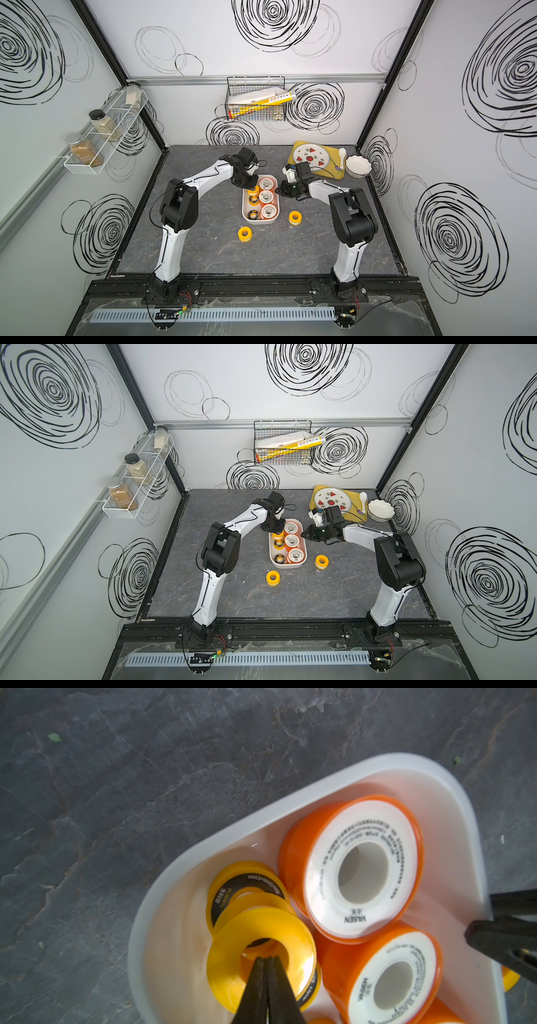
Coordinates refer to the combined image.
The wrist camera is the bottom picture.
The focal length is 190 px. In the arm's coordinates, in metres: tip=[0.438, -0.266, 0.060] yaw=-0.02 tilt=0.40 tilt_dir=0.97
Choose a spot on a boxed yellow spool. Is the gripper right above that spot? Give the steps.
Boxed yellow spool: at (233, 968)
Going straight down, the gripper lands at: (265, 960)
Gap right in the image ~ -0.017 m
Gap up in the image ~ 0.001 m
Image right, in the arm's axes = (cos(yaw), sin(yaw)) = (cos(-0.02), sin(-0.02)) = (1.000, -0.020)
Image up, in the arm's axes = (-sin(yaw), cos(yaw)) = (0.020, 1.000)
Move = gap right * image right + gap up * image up = -0.017 * (1.000, -0.020) + 0.001 * (0.020, 1.000) = (-0.017, 0.001) m
Goal = tip + move = (0.438, -0.266) + (-0.017, 0.001) = (0.421, -0.265) m
Length of the move = sqrt((-0.017)**2 + 0.001**2) = 0.017 m
Lined up (within 0.02 m)? 0.017 < 0.02, so yes
